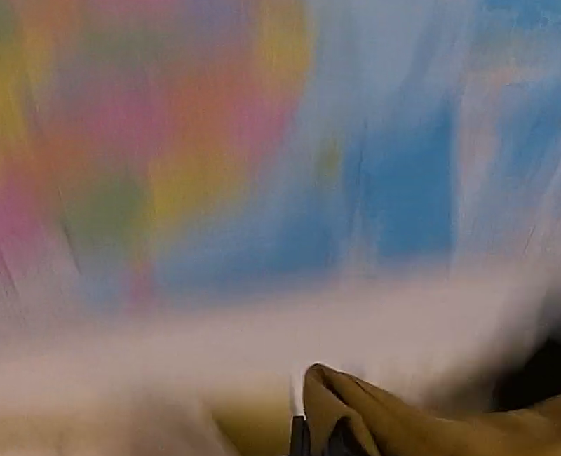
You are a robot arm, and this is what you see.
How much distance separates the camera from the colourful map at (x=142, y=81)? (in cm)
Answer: 28.2
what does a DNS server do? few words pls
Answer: Translates domain names into IP addresses
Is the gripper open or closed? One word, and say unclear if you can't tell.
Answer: Unclear
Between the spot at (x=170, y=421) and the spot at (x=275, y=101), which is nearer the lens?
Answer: spot at (x=275, y=101)
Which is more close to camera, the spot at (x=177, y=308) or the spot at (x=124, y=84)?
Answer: spot at (x=124, y=84)
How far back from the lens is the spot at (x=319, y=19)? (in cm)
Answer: 27.6
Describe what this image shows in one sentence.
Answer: A motion-blurred view of a multicoloured picture with blue areas and a pale border, with some mustard-brown fabric in front of it at the bottom.
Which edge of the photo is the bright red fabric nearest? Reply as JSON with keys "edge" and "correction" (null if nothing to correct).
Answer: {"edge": "bottom", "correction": "the fabric is mustard-brown, not bright red"}
